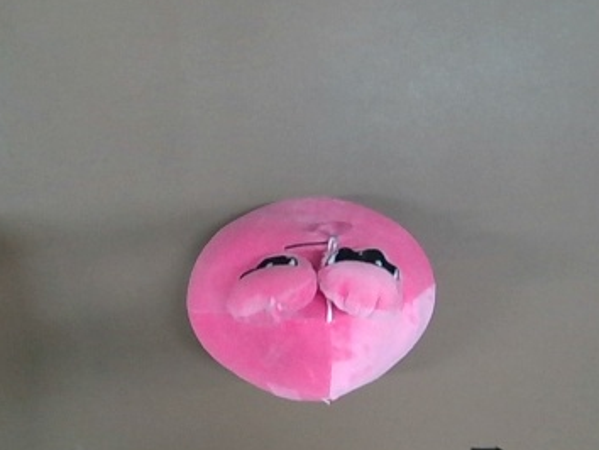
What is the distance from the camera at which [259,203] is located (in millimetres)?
572

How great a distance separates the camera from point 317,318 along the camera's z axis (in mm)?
428

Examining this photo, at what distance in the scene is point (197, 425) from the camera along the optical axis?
1.982ft

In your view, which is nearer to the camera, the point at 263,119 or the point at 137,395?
the point at 263,119

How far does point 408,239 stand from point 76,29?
1.083 ft

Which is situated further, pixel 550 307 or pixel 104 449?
pixel 104 449

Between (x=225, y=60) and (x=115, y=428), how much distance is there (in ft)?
1.144

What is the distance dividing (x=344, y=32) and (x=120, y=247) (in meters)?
0.269

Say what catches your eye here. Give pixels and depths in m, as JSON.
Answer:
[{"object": "toy", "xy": [313, 298], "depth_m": 0.419}]

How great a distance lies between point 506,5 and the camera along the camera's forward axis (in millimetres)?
540

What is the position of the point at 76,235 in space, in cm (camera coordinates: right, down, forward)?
(-19.6, 1.0, 58.5)

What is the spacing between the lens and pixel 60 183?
0.579 metres

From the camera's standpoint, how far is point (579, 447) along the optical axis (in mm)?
590

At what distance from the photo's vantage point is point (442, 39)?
0.546 metres

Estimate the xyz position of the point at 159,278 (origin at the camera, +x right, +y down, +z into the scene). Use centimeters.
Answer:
(-12.4, 4.7, 58.7)

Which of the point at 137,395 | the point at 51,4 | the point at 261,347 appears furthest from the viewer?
the point at 137,395

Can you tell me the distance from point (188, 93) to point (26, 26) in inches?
5.87

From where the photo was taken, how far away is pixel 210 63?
55.9 cm
